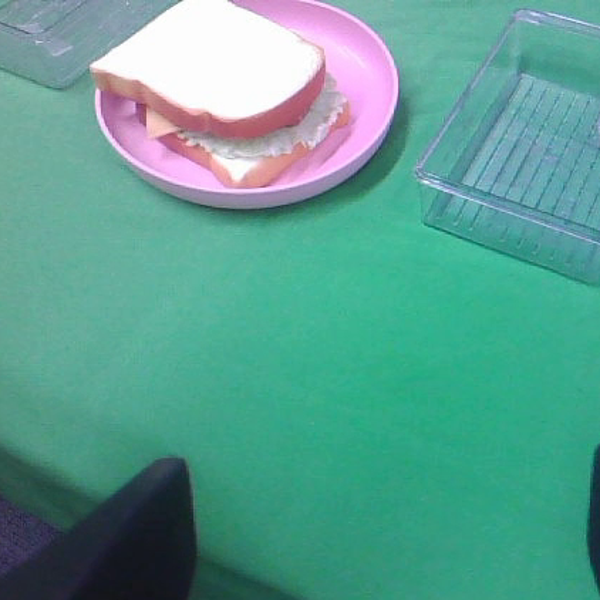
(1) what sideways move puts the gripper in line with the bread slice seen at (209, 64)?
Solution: 10.5 cm left
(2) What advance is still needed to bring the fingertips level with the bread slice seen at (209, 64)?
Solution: about 39.9 cm
